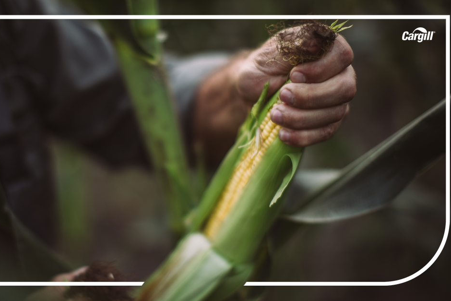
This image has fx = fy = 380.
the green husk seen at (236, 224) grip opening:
8 cm
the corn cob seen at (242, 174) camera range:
40 cm
